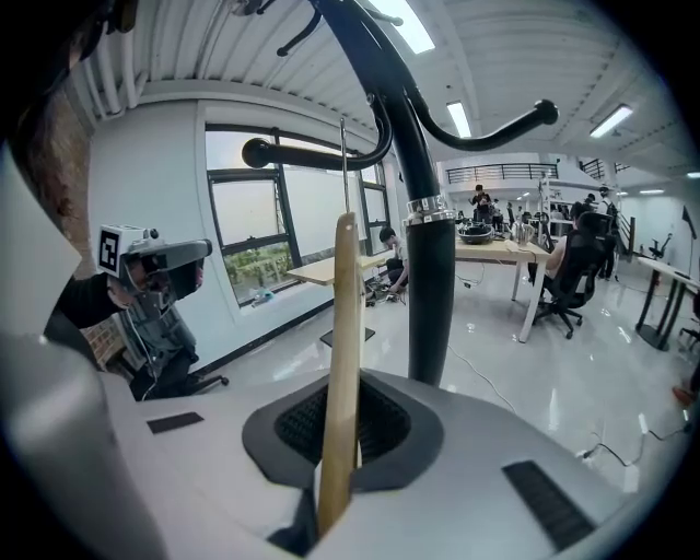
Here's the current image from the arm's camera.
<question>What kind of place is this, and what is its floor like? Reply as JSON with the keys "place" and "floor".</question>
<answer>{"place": "large indoor workspace", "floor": "shiny, pale"}</answer>
<question>Pick the farther one: the surface at <214, 352> or the pole located at <430, 284>.</question>
<answer>surface at <214, 352></answer>
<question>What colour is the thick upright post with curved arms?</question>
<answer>Black</answer>
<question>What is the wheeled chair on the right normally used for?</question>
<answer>Sitting at a desk</answer>
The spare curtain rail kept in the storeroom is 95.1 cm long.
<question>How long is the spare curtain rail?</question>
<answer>95.1 cm</answer>
